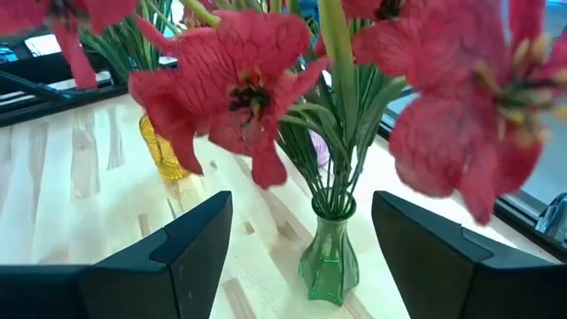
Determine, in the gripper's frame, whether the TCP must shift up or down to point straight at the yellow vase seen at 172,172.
down
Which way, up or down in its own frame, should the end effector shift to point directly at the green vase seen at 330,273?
down
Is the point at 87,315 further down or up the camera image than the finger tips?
down
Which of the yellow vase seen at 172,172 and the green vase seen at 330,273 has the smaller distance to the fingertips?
green vase
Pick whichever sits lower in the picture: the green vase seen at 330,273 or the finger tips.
the green vase seen at 330,273
